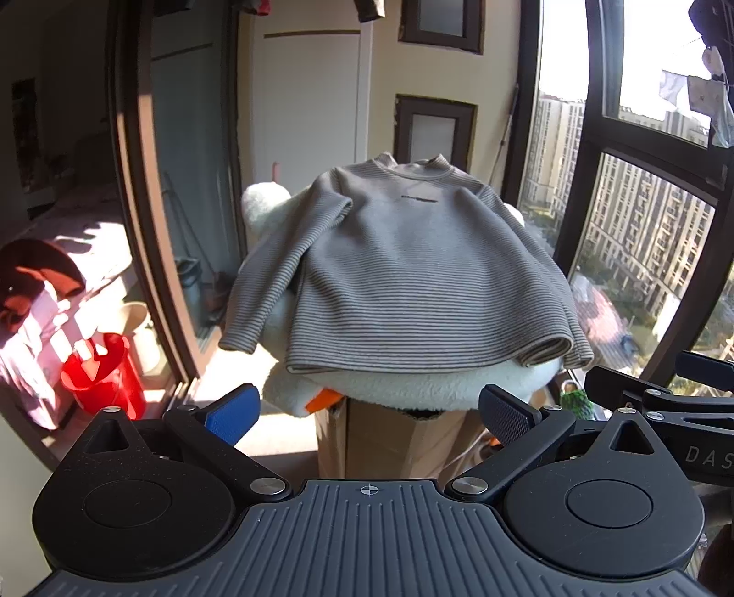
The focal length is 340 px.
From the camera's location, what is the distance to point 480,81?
1.481 meters

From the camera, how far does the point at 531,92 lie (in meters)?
1.428

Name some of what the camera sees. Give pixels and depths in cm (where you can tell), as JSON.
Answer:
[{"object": "cardboard box", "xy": [390, 441], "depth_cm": 36.1}, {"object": "grey striped sweater", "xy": [404, 271], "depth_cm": 34.6}, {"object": "white fleecy cover", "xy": [413, 391], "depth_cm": 30.1}, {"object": "red bucket", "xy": [103, 377]}]

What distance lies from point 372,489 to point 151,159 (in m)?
1.203

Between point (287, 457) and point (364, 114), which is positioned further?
point (364, 114)

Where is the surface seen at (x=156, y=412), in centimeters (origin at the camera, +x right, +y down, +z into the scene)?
(-92.2, 47.4, 123.7)

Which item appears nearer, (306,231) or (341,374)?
(341,374)

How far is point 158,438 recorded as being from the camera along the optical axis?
3.27 inches

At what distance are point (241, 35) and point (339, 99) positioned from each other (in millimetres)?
672

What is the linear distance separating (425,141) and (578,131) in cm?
83.8

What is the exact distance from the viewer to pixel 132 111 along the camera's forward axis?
29.51 inches

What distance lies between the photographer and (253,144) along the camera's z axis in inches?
65.45

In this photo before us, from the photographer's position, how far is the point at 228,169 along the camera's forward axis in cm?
163.4

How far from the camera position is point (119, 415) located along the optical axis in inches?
3.15

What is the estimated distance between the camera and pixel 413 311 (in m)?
0.317

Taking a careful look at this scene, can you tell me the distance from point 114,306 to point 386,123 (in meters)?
1.712

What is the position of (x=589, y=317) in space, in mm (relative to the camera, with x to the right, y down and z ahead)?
(894, 56, 1182)

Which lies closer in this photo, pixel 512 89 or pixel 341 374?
pixel 341 374
